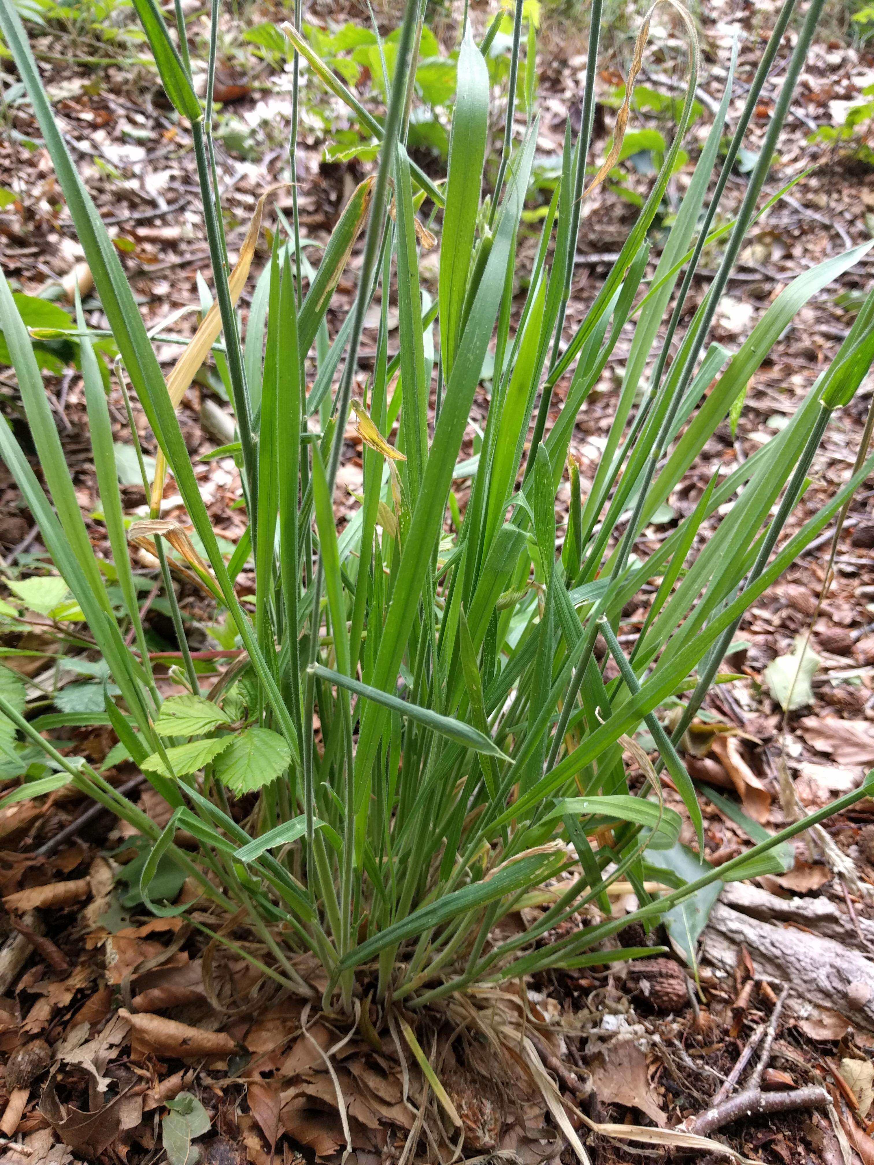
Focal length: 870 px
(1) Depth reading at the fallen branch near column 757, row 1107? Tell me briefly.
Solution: The fallen branch near column 757, row 1107 sits about 465 mm away.
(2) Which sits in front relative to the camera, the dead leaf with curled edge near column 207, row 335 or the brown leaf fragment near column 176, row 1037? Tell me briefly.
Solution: Pretty sure it's the dead leaf with curled edge.
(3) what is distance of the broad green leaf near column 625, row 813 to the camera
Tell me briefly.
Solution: Estimated at 351 mm.
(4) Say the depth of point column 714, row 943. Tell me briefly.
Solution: The depth is 564 mm.
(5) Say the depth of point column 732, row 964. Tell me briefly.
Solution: It's 553 mm away.
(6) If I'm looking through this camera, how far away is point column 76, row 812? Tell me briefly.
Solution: It's 559 mm away.
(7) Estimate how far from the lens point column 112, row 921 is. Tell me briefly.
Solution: Maybe 506 mm.
